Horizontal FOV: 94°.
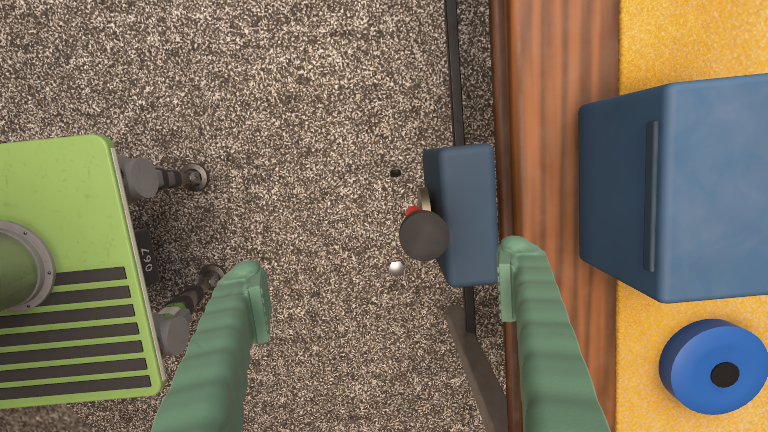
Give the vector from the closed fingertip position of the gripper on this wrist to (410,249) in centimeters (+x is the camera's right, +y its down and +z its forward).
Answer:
(2.1, -1.4, 4.2)

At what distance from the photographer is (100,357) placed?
0.799 m

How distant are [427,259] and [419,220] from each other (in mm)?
31

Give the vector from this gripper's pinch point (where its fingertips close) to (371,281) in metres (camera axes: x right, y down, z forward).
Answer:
(-0.044, 0.196, 1.076)

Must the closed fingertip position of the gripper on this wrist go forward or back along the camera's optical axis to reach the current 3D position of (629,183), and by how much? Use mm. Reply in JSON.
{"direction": "forward", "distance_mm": 133}

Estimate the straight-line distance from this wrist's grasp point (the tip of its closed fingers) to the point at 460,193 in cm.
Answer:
12.6

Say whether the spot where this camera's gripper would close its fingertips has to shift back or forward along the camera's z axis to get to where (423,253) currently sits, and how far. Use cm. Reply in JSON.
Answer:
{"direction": "forward", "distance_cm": 4.1}

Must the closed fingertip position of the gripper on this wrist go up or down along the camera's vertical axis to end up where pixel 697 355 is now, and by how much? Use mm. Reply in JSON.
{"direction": "down", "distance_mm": 139}

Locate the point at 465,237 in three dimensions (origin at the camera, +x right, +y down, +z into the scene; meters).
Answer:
(0.073, 0.019, 0.325)

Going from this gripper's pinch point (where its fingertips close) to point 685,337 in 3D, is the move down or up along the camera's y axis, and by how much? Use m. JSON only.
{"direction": "down", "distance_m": 0.120}

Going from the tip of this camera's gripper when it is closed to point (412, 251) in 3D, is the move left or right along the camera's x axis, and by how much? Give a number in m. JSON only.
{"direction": "right", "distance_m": 0.022}

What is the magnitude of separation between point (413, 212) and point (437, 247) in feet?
0.108

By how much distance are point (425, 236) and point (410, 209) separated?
0.321 feet

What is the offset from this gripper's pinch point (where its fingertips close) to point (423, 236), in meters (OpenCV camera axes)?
(0.030, -0.024, 0.039)

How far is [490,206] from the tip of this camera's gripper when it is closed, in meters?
0.139

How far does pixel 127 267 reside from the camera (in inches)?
30.05

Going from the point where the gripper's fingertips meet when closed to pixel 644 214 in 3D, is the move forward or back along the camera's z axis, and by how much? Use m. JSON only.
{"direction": "forward", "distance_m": 0.111}

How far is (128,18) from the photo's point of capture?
1.160 m

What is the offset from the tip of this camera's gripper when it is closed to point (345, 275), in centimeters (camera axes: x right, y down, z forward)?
(-13.7, 17.4, 107.3)

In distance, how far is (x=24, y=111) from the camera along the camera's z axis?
1211mm
